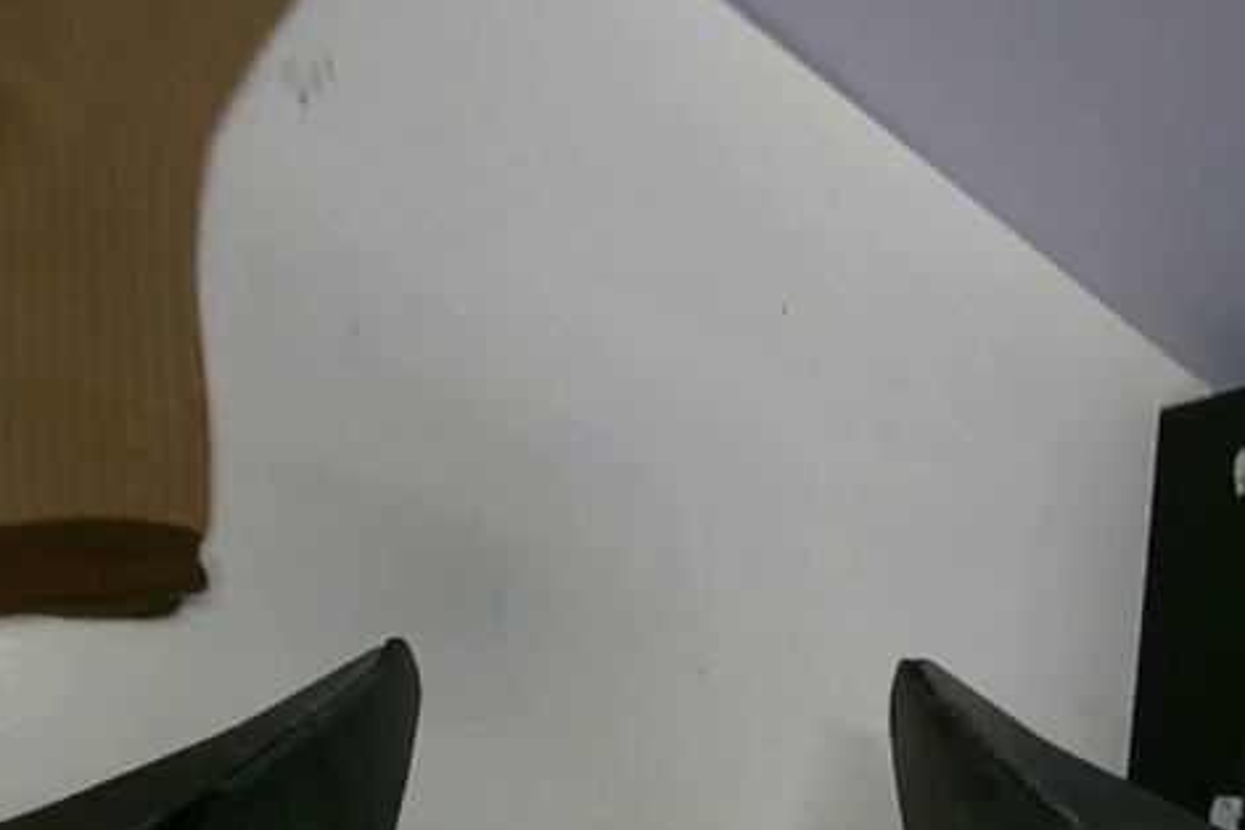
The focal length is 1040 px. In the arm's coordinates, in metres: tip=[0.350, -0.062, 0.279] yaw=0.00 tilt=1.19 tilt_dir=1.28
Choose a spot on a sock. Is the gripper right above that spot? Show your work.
Sock: at (77, 85)
Going straight down, the gripper lands at: (240, 730)
Gap right in the picture ≈ -0.077 m
Gap up in the picture ≈ 0.213 m
Picture right, in the arm's axes = (cos(yaw), sin(yaw)) = (cos(0.00), sin(0.00)) = (1.000, 0.000)
Picture up, in the arm's axes = (-sin(yaw), cos(yaw)) = (0.000, 1.000)
Move = gap right × picture right + gap up × picture up = -0.077 × (1.000, 0.000) + 0.213 × (0.000, 1.000) = (-0.077, 0.213) m
New position = tip + move = (0.350, -0.062) + (-0.077, 0.213) = (0.273, 0.151) m
Length of the move = √((-0.077)² + 0.213²) = 0.226 m
Lined up (within 0.02 m)? 0.226 ≥ 0.02, so no
